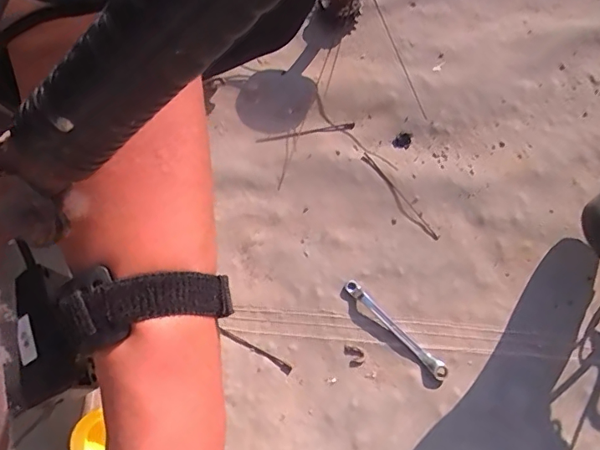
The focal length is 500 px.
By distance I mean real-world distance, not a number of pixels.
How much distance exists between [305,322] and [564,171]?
0.353 meters

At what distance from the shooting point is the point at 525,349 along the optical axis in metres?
0.522

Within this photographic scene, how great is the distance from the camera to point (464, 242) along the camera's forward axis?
55.9 cm

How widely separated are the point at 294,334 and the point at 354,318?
68mm

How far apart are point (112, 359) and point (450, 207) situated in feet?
1.458

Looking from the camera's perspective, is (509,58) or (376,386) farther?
(509,58)

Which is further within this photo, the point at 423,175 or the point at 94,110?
the point at 423,175

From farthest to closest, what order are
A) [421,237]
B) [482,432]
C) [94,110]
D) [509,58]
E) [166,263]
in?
[509,58], [421,237], [482,432], [166,263], [94,110]

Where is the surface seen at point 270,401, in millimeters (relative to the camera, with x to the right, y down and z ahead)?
(-30, 184, 516)

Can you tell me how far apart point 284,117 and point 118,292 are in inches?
17.38

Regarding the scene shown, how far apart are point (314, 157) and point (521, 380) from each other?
33.5 centimetres

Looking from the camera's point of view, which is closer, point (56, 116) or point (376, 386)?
point (56, 116)

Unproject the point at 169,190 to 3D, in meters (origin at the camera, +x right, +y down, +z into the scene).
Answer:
(-0.062, -0.017, 0.237)

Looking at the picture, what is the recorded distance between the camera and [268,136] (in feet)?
2.036

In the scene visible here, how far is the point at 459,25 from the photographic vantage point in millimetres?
663

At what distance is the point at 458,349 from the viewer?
0.527m

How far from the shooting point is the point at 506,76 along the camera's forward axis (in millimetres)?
624

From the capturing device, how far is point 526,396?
1.668 feet

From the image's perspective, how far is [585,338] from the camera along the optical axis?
52.9 centimetres

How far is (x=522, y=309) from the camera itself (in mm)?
538

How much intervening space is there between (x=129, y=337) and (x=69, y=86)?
12.7 cm

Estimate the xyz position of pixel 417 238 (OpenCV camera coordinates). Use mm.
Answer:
(135, 16, 568)

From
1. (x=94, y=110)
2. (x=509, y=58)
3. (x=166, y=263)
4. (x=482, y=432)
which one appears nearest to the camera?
(x=94, y=110)
